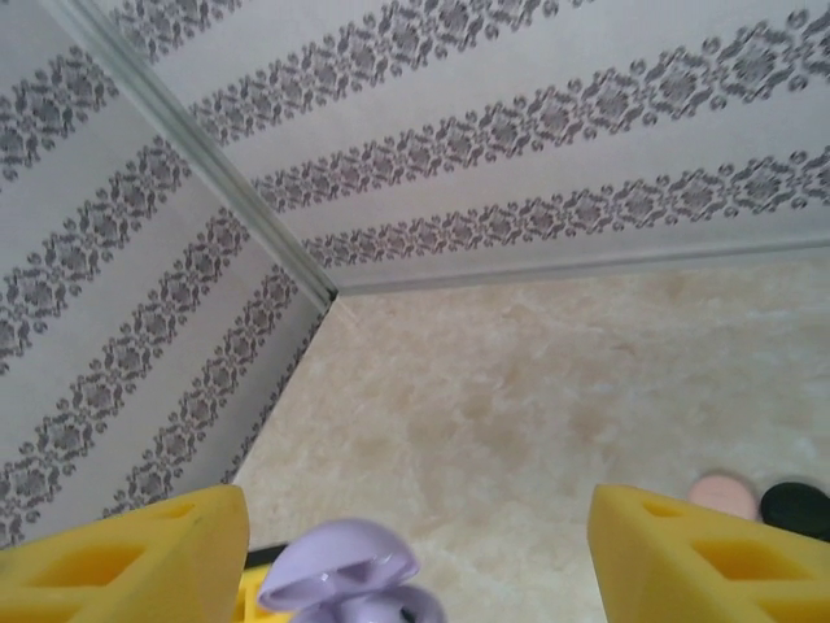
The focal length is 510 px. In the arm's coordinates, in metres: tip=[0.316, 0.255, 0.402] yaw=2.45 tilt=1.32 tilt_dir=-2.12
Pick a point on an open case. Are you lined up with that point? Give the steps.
Open case: pixel (344, 573)
Where the gripper would land if lowered vertically: below the image
Error right in the image ≈ -0.047 m
Error up in the image ≈ 0.012 m
Image right, in the arm's axes = (cos(yaw), sin(yaw)) = (cos(2.45), sin(2.45)) = (-0.770, 0.638)
Image up, in the arm's axes = (-sin(yaw), cos(yaw)) = (-0.638, -0.770)
Move = error right · image right + error up · image up = -0.047 · (-0.770, 0.638) + 0.012 · (-0.638, -0.770) = (0.029, -0.039) m
New position = tip + move = (0.316, 0.255) + (0.029, -0.039) = (0.345, 0.216) m
Distance to move = √(0.029² + (-0.039)²) = 0.049 m
Lined up (within 0.02 m)? 0.049 ≥ 0.02, so no
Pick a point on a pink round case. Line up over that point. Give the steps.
Pink round case: pixel (723, 493)
Where the gripper would land if lowered vertically: below the image
Error right in the image ≈ 0.076 m
Error up in the image ≈ 0.158 m
Image right, in the arm's axes = (cos(yaw), sin(yaw)) = (cos(2.45), sin(2.45)) = (-0.770, 0.638)
Image up, in the arm's axes = (-sin(yaw), cos(yaw)) = (-0.638, -0.770)
Move = error right · image right + error up · image up = 0.076 · (-0.770, 0.638) + 0.158 · (-0.638, -0.770) = (-0.159, -0.073) m
New position = tip + move = (0.316, 0.255) + (-0.159, -0.073) = (0.157, 0.182) m
Distance to move = √((-0.159)² + (-0.073)²) = 0.175 m
Lined up already (within 0.02 m)? 0.175 ≥ 0.02, so no
